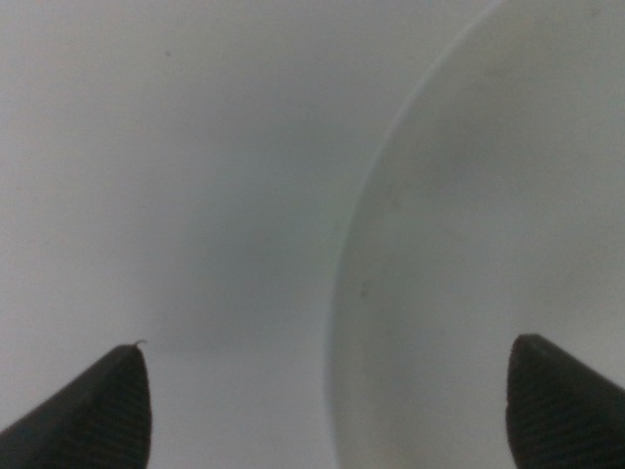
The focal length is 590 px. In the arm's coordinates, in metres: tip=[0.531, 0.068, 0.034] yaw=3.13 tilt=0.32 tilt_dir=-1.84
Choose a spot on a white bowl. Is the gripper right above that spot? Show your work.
White bowl: at (537, 227)
Where the gripper would land: (319, 346)
Error right in the picture ≈ 0.056 m
Error up in the picture ≈ 0.027 m
Picture right, in the arm's axes = (cos(yaw), sin(yaw)) = (cos(3.13), sin(3.13)) = (-1.000, 0.012)
Picture up, in the arm's axes = (-sin(yaw), cos(yaw)) = (-0.012, -1.000)
Move = error right × picture right + error up × picture up = 0.056 × (-1.000, 0.012) + 0.027 × (-0.012, -1.000) = (-0.056, -0.026) m
New position = tip + move = (0.531, 0.068) + (-0.056, -0.026) = (0.475, 0.042) m
Length of the move = √((-0.056)² + (-0.026)²) = 0.062 m
Lined up (within 0.02 m)? 0.062 ≥ 0.02, so no
